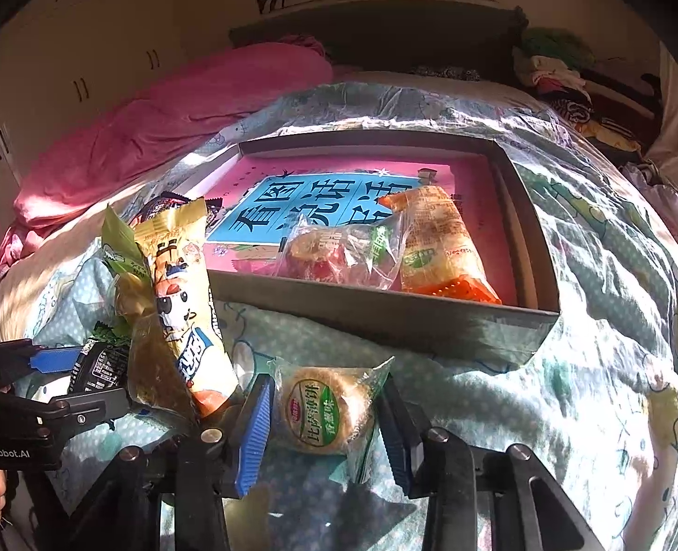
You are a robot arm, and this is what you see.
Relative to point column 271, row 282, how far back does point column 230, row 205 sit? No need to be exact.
5 inches
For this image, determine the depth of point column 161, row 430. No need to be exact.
4 inches
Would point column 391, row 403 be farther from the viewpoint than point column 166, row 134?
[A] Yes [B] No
B
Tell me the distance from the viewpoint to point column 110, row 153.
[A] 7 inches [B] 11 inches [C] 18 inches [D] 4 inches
C
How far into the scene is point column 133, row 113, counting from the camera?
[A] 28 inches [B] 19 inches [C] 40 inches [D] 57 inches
B
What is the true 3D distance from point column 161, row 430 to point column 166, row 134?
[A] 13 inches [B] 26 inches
B
